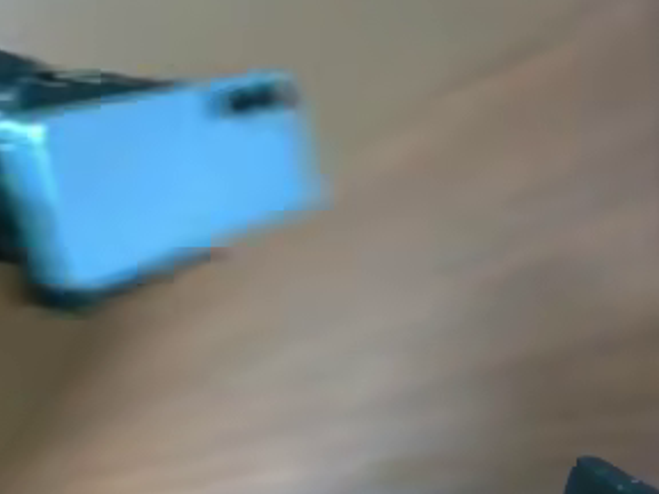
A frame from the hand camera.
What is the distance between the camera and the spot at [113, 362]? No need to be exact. Around 84 cm
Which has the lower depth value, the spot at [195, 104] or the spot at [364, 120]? The spot at [195, 104]
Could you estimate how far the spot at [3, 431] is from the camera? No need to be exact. Around 98 cm
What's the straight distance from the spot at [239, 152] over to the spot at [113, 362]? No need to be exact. Around 59 cm
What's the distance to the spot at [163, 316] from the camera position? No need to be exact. Around 82 cm
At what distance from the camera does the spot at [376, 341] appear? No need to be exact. Around 48 cm
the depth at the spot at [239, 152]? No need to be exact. Around 33 cm
